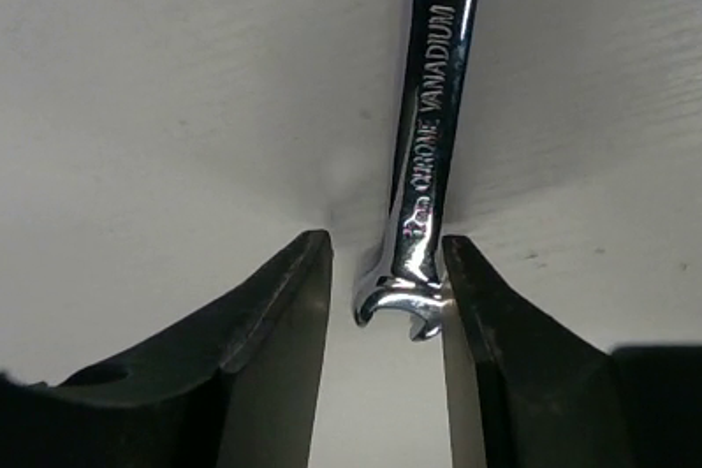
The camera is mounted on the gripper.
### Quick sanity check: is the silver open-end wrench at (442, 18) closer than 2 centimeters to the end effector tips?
no

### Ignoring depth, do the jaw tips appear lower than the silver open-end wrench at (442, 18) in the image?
yes

